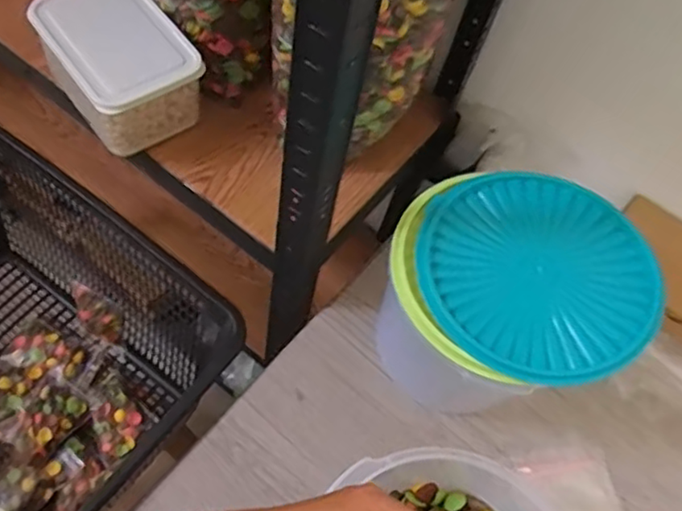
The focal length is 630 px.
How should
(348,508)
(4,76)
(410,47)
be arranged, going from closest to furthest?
(348,508) → (410,47) → (4,76)

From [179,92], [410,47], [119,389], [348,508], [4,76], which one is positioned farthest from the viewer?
[4,76]

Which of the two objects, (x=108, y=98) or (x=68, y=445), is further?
(x=68, y=445)

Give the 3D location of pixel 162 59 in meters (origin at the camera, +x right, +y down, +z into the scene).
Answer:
(-0.189, -0.207, 0.661)

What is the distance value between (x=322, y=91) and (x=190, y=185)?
296mm

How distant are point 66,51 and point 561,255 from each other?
1.772ft

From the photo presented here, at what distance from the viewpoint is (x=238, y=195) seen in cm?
71.4

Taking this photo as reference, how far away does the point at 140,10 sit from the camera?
677 mm

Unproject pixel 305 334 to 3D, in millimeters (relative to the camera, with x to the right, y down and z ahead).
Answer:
(-42, 94, 744)

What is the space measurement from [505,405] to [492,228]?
22.9 cm

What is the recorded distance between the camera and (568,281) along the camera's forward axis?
0.587 metres

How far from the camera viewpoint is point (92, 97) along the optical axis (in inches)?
24.99

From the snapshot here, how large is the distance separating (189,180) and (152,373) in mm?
399

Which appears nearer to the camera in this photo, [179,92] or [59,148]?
[179,92]

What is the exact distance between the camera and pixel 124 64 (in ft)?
2.130

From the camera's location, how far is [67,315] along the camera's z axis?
989mm

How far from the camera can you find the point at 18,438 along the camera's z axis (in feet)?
2.722

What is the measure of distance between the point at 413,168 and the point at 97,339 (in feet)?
1.819

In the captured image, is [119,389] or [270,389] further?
[119,389]

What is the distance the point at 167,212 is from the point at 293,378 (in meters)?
0.544

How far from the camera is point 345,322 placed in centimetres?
75.1

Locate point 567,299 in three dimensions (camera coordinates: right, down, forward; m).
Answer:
(0.196, 0.040, 0.577)

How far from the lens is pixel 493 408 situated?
2.361 feet
